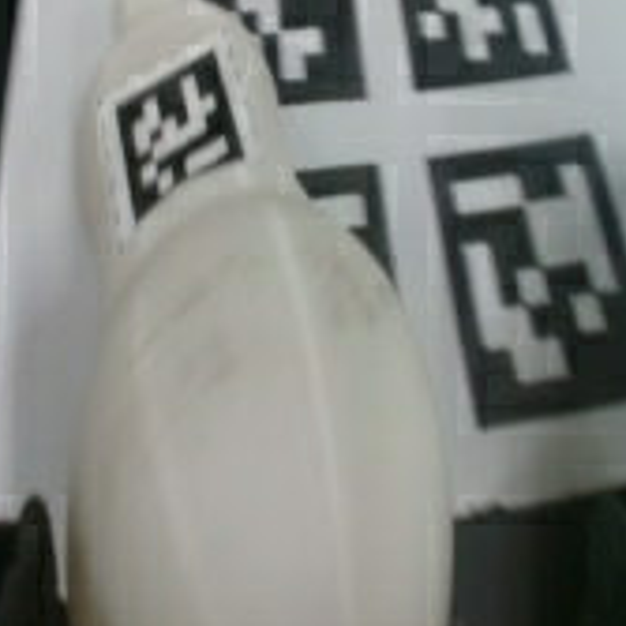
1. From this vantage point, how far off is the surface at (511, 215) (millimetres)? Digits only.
161
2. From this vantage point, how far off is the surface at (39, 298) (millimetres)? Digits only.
142
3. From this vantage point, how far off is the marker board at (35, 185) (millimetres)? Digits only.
153
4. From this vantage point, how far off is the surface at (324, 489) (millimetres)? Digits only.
84
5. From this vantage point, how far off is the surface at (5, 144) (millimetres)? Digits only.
157
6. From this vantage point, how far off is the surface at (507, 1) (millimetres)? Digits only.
188
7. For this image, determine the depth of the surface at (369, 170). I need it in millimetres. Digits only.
162
